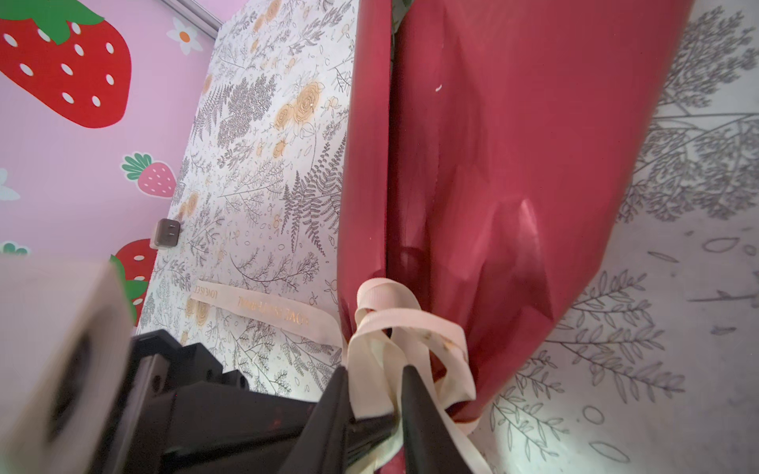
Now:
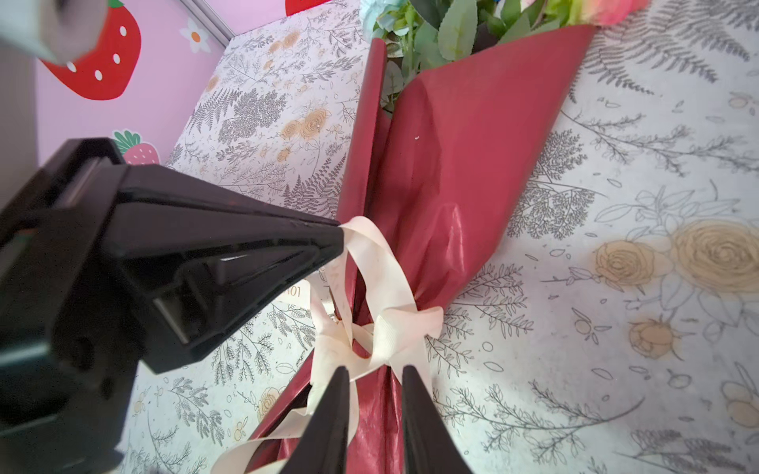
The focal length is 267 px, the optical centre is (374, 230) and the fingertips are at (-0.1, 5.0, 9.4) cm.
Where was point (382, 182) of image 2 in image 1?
[396, 167]
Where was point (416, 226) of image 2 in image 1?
[458, 237]
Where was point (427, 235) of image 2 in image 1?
[479, 253]
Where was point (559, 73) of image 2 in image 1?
out of view
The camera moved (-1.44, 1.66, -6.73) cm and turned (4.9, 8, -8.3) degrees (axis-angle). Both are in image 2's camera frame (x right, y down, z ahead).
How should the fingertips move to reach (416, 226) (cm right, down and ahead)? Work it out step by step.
Same point in image 1: (458, 237)
Lens distortion: small
Corrected for the turn = (458, 237) rotated by (-4.9, -8, 8.3) degrees = (416, 268)
Shift in y = 268 − 226 = 42 px
Pixels from centre = 268 − 230 = 38 px
Depth = (focal length × move down − pixels from centre × move ahead) / shift = (267 × 1.66 − 38 × (-6.73)) / 42 = (443.22 − (-255.74)) / 42 = 698.96 / 42 = 16.6 cm
Right of the camera = (x − centre x) × depth / focal length = (416 − 374) × 16.6 / 267 = 2.6 cm
Down from the camera = (y − centre y) × depth / focal length = (226 − 230) × 16.6 / 267 = -0.2 cm
From the fingertips = (right, down, depth) − fingertips = (2.6, -0.2, 16.6) − (-0.1, 5.0, 9.4) = (2.7, -5.2, 7.2) cm
Would closing now pinch that exact spot? no
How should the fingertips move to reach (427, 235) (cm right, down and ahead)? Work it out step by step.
Same point in image 1: (479, 253)
Lens distortion: small
Corrected for the turn = (479, 253) rotated by (-4.9, -8, 8.3) degrees = (433, 287)
Shift in y = 287 − 235 = 52 px
Pixels from centre = 287 − 230 = 57 px
Depth = (focal length × move down − pixels from centre × move ahead) / shift = (267 × 1.66 − 57 × (-6.73)) / 52 = (443.22 − (-383.61)) / 52 = 826.83 / 52 = 15.9 cm
Right of the camera = (x − centre x) × depth / focal length = (427 − 374) × 15.9 / 267 = 3.2 cm
Down from the camera = (y − centre y) × depth / focal length = (235 − 230) × 15.9 / 267 = 0.3 cm
From the fingertips = (right, down, depth) − fingertips = (3.2, 0.3, 15.9) − (-0.1, 5.0, 9.4) = (3.3, -4.7, 6.5) cm
Would closing now pinch that exact spot? no
